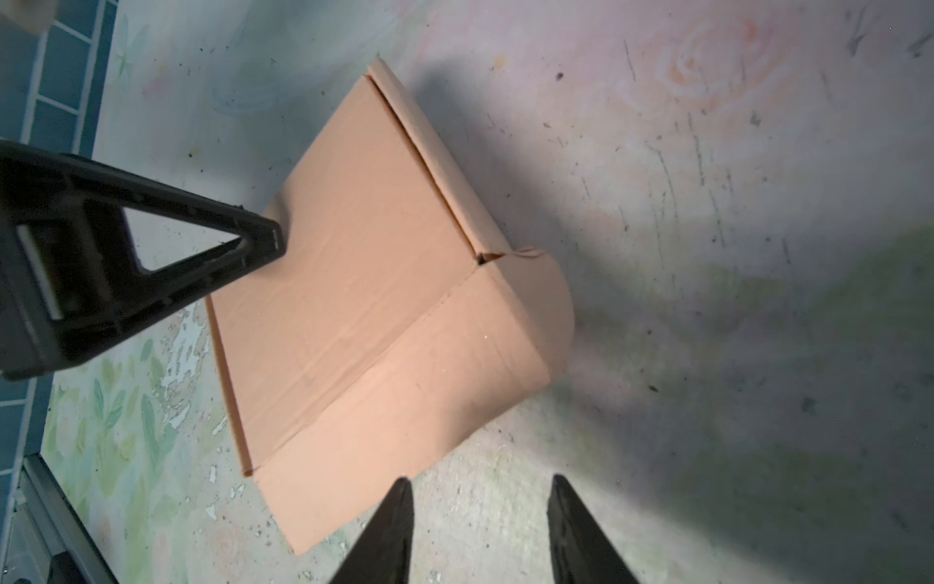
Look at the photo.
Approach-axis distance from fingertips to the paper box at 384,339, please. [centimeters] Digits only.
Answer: 4.2
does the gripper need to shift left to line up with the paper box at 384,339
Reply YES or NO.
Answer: YES
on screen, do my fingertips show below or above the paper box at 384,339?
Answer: below
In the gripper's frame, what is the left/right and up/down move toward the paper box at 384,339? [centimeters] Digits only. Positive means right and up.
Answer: [-3.2, 2.2]
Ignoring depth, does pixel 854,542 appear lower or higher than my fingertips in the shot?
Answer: lower
